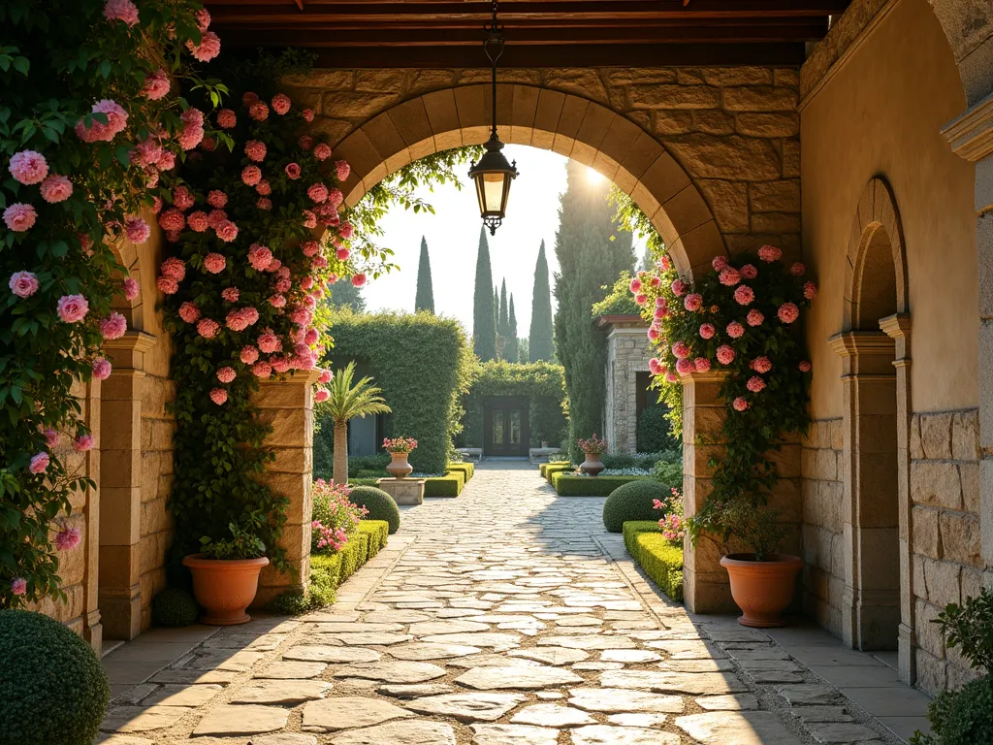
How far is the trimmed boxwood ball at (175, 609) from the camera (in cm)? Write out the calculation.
Endpoints: (151, 607), (197, 607)
Physical size ≈ 31.2 cm
Size in pixels = 197 - 151 = 46 px
Focal length ≈ 960 px
Depth = focal length × physical size / size in pixels = 960 × 31.2 / 46 = 651.1 cm
